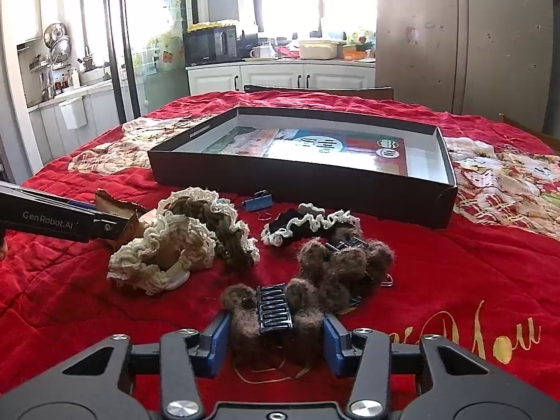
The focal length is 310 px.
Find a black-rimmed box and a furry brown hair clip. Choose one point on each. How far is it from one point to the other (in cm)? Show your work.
Black-rimmed box: at (316, 140), depth ≈ 41.4 cm
Furry brown hair clip: at (346, 267), depth ≈ 16.7 cm
Offset in the image plane ≈ 15.4 cm
Depth offset = 41.4 − 16.7 = 24.7 cm
Straight-line distance = √(offset in the image plane² + depth offset²) = √(15.4² + 24.7²) = 29.1 cm
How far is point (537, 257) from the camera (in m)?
0.201
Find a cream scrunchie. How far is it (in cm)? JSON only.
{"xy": [185, 235], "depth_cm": 19.6}
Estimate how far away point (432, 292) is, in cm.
18.6
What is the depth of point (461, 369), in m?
0.071
